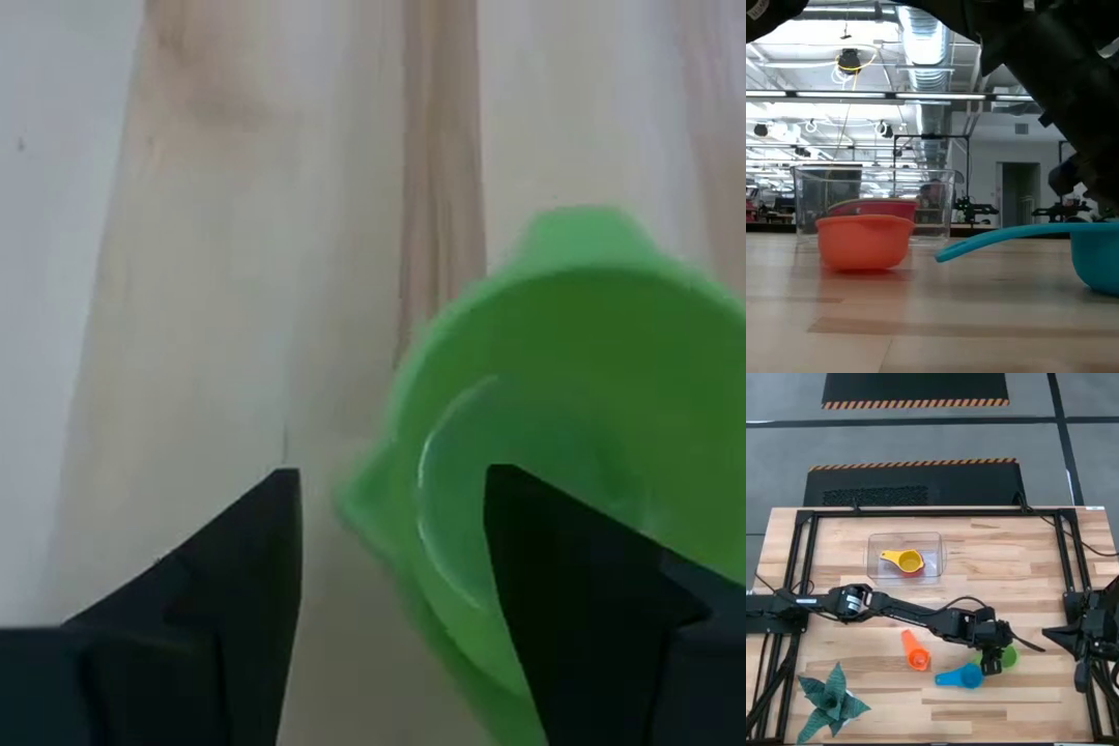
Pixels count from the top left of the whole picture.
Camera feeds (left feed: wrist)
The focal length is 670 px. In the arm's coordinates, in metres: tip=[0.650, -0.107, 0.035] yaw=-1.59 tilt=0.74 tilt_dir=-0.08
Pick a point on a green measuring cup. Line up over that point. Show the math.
Green measuring cup: pixel (634, 467)
Spot straight below the gripper: (379, 518)
Gap right in the image ≈ 0.050 m
Gap up in the image ≈ 0.010 m
Image right, in the arm's axes = (cos(yaw), sin(yaw)) = (cos(-1.59), sin(-1.59)) = (-0.019, -1.000)
Image up, in the arm's axes = (-sin(yaw), cos(yaw)) = (1.000, -0.019)
Move = gap right × image right + gap up × image up = 0.050 × (-0.019, -1.000) + 0.010 × (1.000, -0.019) = (0.009, -0.050) m
Goal = tip + move = (0.650, -0.107) + (0.009, -0.050) = (0.659, -0.157) m
Length of the move = √(0.009² + (-0.050)²) = 0.051 m
Lined up already (within 0.02 m)? 0.051 ≥ 0.02, so no
